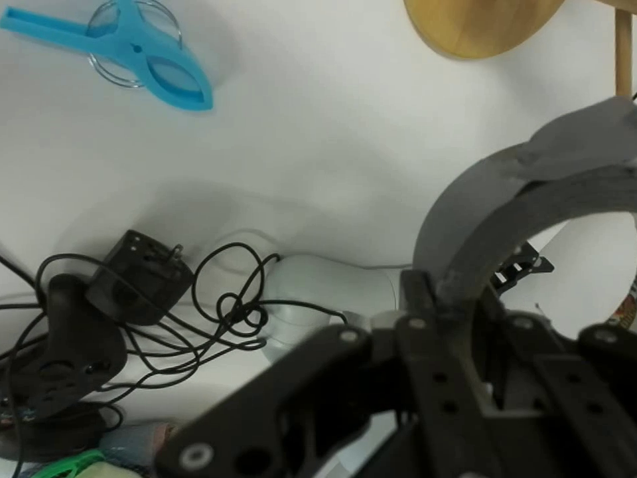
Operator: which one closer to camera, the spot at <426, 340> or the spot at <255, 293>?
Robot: the spot at <426, 340>
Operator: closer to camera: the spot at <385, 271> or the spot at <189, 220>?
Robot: the spot at <189, 220>
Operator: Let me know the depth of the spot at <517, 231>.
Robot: approximately 12.9 cm
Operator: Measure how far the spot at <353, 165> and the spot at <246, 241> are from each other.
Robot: approximately 12.0 cm
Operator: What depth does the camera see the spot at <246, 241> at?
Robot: approximately 45.4 cm
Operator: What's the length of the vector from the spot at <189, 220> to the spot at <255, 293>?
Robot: approximately 11.1 cm
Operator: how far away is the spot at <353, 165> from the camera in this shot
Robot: approximately 44.3 cm
